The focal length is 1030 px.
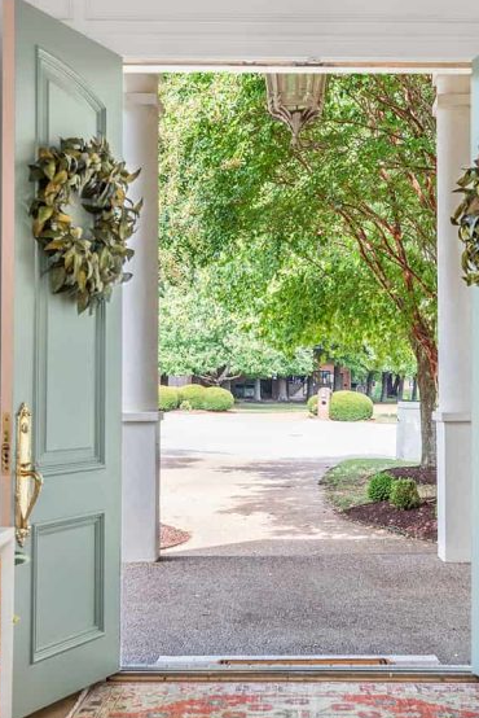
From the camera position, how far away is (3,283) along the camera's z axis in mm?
3520

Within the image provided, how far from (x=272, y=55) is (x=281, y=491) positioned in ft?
22.7

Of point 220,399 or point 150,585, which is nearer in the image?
point 150,585

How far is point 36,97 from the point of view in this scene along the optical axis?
368cm

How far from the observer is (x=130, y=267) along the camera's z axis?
719 cm

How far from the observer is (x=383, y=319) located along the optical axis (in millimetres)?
9400

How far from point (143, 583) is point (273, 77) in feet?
11.2

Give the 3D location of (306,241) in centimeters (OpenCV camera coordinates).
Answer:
(61, -106, 933)

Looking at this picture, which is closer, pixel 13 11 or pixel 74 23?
pixel 13 11

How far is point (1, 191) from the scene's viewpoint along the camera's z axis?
12.7 feet

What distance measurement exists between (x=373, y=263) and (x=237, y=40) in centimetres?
489

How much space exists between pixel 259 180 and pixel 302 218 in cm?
49

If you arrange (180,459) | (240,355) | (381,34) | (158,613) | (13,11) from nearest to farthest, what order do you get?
(13,11) → (381,34) → (158,613) → (180,459) → (240,355)

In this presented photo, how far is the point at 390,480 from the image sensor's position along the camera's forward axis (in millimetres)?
9363

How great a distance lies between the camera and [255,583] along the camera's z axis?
20.6 feet

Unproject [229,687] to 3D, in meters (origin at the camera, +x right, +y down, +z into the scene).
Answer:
(-0.04, 1.29, 4.10)

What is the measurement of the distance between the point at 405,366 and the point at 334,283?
188 cm

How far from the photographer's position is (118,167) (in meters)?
4.01

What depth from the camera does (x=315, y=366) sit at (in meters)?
18.2

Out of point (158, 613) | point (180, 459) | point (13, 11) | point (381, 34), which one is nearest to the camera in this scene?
point (13, 11)

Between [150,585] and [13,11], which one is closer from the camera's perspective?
[13,11]

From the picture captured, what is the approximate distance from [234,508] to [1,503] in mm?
6288

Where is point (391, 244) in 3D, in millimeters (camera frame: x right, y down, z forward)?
(1320, -994, 8879)
